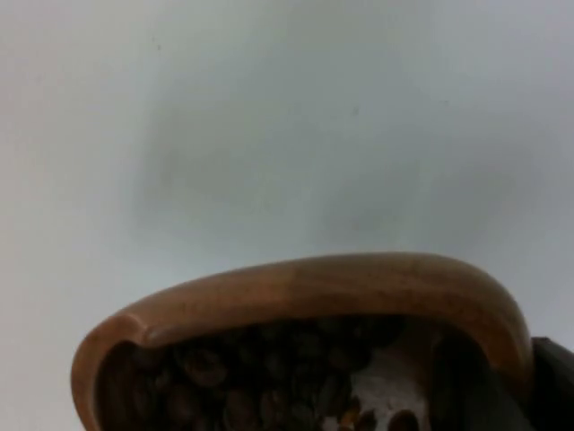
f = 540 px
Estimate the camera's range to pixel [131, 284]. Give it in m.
Looks like 0.206 m.
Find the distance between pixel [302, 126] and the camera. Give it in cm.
The depth is 20.0 cm.
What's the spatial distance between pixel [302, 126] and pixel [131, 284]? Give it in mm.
They're about 87 mm apart.
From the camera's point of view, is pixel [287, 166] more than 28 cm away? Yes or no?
No
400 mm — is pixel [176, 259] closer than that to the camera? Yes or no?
Yes
